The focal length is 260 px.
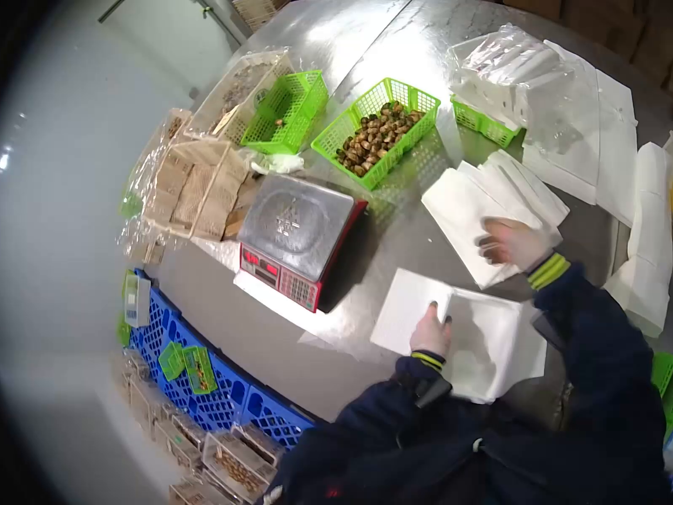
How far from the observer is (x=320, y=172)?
776 millimetres

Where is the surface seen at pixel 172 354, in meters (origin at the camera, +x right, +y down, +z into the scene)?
(-1.270, 0.753, 1.560)

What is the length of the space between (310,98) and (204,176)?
563mm

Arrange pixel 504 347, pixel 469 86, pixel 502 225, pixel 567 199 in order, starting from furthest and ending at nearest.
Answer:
pixel 469 86
pixel 567 199
pixel 504 347
pixel 502 225

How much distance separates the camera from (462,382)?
0.47m

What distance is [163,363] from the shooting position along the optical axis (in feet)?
5.10

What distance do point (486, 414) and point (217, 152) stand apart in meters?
1.06

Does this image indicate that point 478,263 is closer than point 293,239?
Yes

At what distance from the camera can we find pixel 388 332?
59.5 cm

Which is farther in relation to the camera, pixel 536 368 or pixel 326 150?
pixel 326 150

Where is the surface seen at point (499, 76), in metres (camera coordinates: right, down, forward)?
(0.398, -0.456, 0.446)

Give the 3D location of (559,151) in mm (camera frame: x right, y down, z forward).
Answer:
(631, -300, 494)

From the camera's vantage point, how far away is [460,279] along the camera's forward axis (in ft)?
1.92

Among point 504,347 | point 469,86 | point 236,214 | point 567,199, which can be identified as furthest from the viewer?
point 236,214

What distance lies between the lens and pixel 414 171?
680 millimetres

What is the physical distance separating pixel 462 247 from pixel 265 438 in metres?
1.47

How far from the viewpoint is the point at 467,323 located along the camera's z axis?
498 mm

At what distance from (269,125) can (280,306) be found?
66.7cm

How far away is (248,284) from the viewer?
0.80 m

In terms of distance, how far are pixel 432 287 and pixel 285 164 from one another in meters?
0.59

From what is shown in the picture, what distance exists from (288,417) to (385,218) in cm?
131.9

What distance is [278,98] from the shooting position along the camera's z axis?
88.9cm
